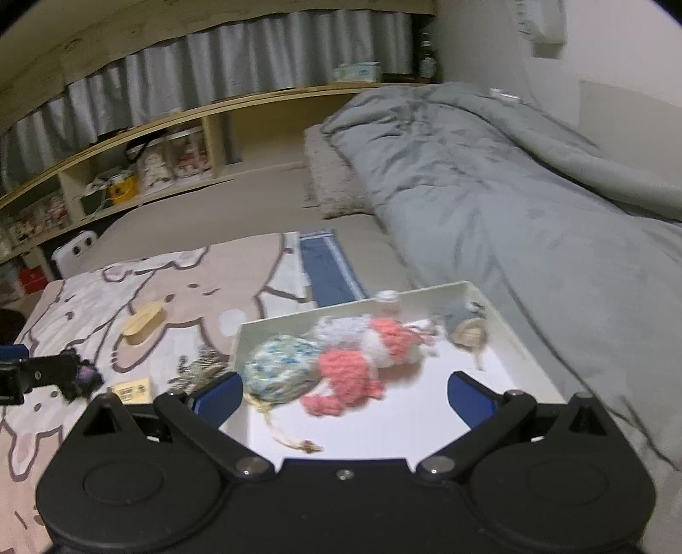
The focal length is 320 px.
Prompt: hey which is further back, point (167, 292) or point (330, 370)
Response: point (167, 292)

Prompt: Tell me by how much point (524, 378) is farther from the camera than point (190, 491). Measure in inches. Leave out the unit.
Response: 10.3

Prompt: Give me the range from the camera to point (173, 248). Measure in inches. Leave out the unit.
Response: 27.8

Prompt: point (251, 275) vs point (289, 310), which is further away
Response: point (251, 275)

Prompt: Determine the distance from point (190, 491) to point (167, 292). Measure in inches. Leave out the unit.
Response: 23.3

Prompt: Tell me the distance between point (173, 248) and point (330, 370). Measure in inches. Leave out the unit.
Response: 23.9

